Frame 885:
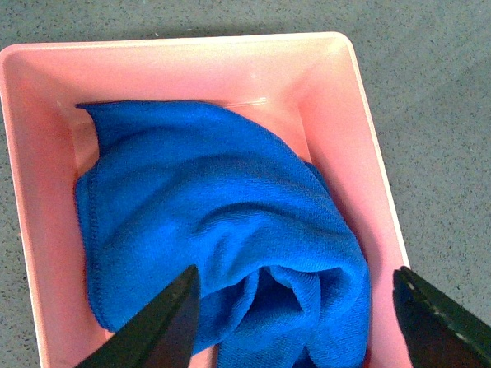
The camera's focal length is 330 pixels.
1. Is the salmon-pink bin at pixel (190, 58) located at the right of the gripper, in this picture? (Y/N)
N.
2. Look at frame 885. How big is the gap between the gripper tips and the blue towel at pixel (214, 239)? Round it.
15 centimeters.
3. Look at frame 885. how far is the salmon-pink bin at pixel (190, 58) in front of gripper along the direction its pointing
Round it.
19 centimeters.
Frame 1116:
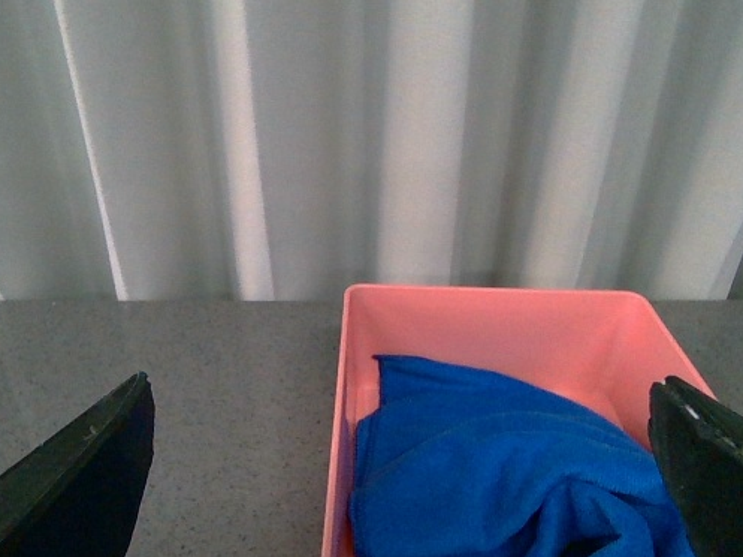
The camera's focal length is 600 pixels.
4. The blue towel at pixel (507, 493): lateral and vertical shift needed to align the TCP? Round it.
Right 10 centimeters / down 25 centimeters.
